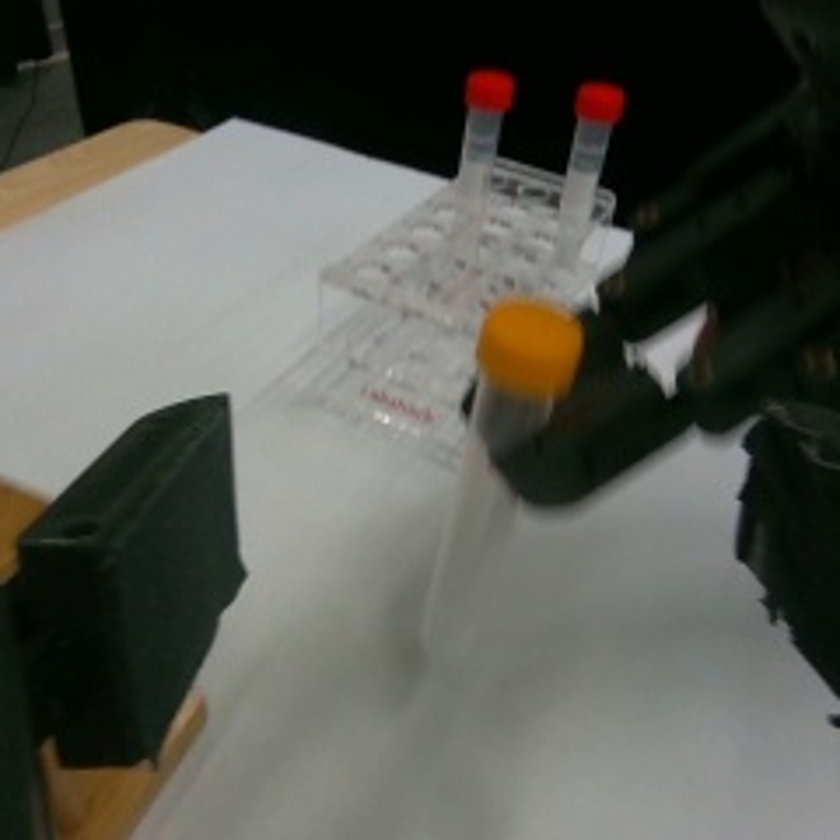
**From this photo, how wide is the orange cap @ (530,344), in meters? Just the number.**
0.019

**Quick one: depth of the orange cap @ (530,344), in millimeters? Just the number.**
151

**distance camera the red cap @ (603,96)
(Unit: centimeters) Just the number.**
35.3

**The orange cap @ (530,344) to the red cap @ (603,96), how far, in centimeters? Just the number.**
25.2

